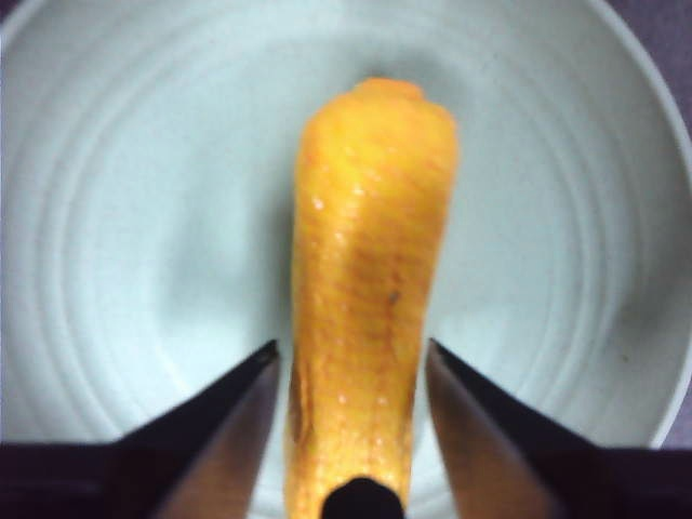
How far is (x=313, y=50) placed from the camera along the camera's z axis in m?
0.135

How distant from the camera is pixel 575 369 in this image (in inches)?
6.16

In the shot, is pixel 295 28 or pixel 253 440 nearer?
pixel 253 440

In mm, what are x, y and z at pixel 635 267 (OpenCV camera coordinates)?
(83, 3, 146)

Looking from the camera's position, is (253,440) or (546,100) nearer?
(253,440)

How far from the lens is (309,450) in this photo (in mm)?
120

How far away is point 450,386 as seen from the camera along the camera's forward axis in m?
0.109

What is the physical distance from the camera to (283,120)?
0.140 meters

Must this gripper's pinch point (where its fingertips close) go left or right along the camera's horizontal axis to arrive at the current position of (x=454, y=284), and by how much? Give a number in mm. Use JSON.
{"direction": "right", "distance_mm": 32}

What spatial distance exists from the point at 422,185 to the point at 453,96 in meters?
0.045

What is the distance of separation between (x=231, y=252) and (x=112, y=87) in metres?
0.054

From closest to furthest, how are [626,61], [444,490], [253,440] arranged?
1. [253,440]
2. [626,61]
3. [444,490]

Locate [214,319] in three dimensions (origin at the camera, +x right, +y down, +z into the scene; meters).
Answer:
(-0.043, 0.019, 0.149)

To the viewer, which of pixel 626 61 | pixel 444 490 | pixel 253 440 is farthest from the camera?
pixel 444 490

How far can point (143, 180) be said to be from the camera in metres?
0.139

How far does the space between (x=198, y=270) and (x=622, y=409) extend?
13.4 cm

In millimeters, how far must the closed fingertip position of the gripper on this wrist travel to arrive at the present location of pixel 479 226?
55

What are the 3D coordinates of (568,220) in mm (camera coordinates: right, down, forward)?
(65, -12, 149)

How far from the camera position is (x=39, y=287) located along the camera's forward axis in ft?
0.451

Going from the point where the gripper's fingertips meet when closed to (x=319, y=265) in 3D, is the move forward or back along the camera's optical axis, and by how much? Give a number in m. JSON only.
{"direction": "back", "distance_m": 0.019}

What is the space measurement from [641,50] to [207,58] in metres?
0.113

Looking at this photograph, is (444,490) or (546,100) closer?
(546,100)

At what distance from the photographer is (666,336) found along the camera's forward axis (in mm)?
141

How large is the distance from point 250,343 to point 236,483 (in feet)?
0.191

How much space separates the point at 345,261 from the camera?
11.3cm

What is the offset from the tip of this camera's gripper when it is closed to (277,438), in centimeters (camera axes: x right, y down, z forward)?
(-2.4, 3.1, 2.2)
